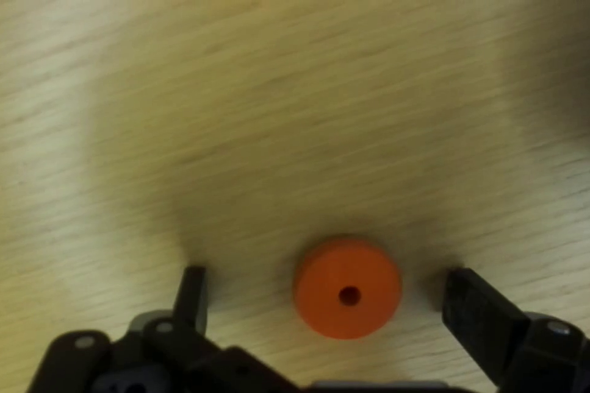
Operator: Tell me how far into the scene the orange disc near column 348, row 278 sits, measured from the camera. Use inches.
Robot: roughly 5.8 in
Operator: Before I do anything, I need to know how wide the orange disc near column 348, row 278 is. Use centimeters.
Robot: roughly 3.6 cm
